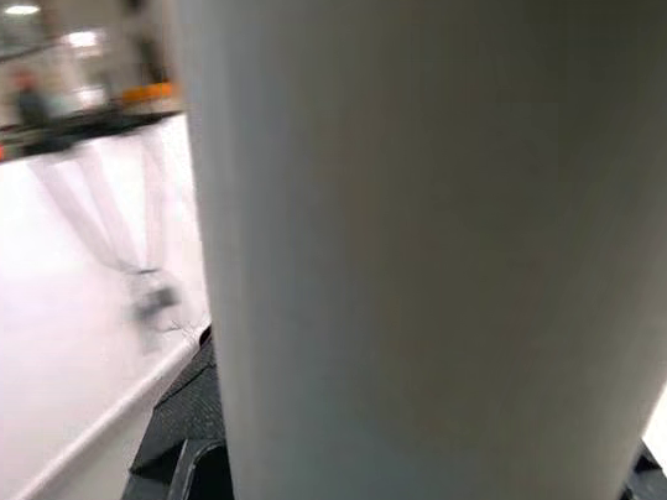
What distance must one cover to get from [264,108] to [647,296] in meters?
0.036

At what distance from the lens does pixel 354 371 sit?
0.048 m

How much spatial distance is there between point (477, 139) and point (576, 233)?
0.012 metres

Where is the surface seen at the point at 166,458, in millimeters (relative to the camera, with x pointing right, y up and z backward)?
(-22, -27, -65)

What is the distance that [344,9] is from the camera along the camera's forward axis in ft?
0.116

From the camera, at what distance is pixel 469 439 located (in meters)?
0.051

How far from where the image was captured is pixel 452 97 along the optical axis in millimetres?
36

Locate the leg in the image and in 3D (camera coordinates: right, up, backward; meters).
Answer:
(420, 229), at (0.007, 0.002, -0.040)

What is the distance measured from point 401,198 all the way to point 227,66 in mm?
18

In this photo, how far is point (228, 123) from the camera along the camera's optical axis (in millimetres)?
42

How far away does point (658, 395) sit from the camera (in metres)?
0.052

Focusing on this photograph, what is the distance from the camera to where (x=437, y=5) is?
0.034m

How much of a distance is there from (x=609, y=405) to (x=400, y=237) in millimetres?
28

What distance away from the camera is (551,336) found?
0.146 ft

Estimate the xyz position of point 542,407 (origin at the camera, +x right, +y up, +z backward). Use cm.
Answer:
(2.0, -1.5, -4.9)
